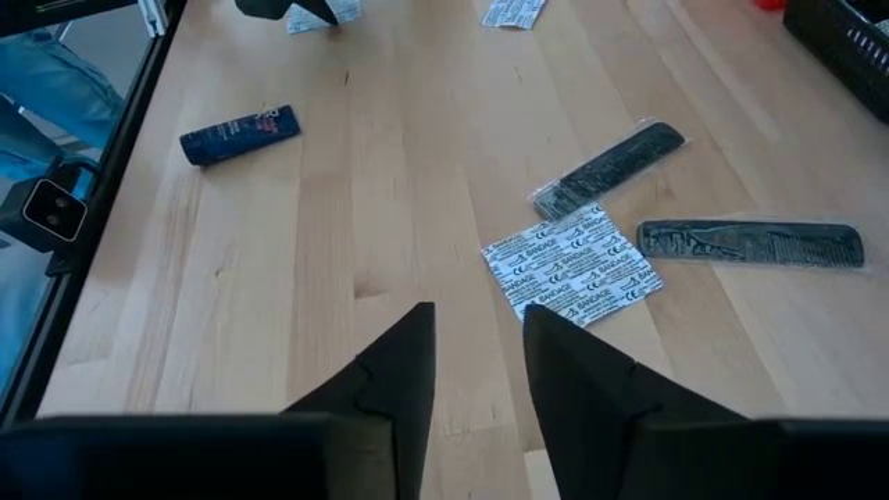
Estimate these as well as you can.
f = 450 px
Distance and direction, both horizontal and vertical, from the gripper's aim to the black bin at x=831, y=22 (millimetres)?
277 millimeters right; 94 millimeters up

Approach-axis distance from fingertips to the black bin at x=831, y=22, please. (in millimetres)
about 274 millimeters

